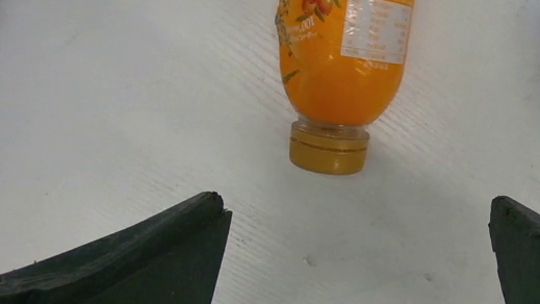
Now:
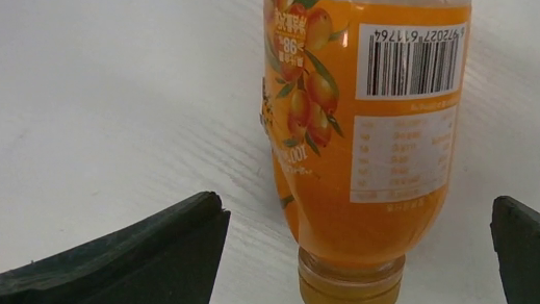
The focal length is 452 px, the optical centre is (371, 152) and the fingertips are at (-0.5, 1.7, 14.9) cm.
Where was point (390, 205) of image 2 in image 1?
[366, 62]
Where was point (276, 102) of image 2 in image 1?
out of view
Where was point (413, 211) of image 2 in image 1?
[380, 74]
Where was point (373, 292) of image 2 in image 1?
[347, 146]
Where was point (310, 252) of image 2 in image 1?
[301, 119]
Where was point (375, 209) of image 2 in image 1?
[356, 63]
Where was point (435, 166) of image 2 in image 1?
[395, 44]
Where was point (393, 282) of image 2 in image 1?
[361, 146]
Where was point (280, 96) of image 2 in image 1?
out of view
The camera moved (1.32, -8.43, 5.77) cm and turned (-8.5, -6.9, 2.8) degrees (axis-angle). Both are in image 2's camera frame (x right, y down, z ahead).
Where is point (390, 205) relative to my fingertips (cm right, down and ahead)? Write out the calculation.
In image 1: (366, 62)
Lens distortion: small
Corrected for the turn = (366, 62) rotated by (8.5, 6.9, -2.8) degrees = (415, -12)
Parallax in y = -12 - 205 = -217 px
Pixels from centre = -12 - 152 = -164 px
Depth = (focal length · move down - pixels from centre · move ahead) / parallax = (452 · (-8.43) - (-164) · 5.77) / (-217) = (-3810.36 - (-946.28)) / (-217) = -2864.08 / (-217) = 13.2 cm
Right of the camera = (x - centre x) · depth / focal length = (390 - 371) · 13.2 / 452 = 0.6 cm
Down from the camera = (y - centre y) · depth / focal length = (205 - 152) · 13.2 / 452 = 1.5 cm
From the fingertips = (right, down, depth) - fingertips = (0.6, 1.5, 13.2) - (-0.5, 1.7, 14.9) = (1.1, -0.2, -1.7) cm
If I closed now, would that point be between the fingertips? maybe
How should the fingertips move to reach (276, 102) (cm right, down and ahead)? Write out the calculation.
In image 1: out of view, so can't triangulate
Depth by eye ≈ 13.4 cm
Right of the camera = (x - centre x) · depth / focal length = (276 - 371) · 13.4 / 452 = -2.8 cm
Down from the camera = (y - centre y) · depth / focal length = (102 - 152) · 13.4 / 452 = -1.5 cm
From the fingertips = (right, down, depth) - fingertips = (-2.8, -1.5, 13.4) - (-0.5, 1.7, 14.9) = (-2.3, -3.2, -1.5) cm
If I closed now, would that point be between the fingertips? no
